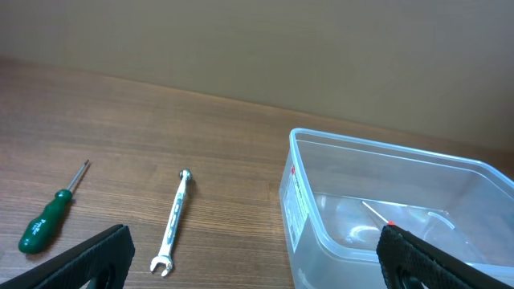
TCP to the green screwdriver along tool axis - 0.11 m
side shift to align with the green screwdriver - 0.20 m to the left
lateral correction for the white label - right
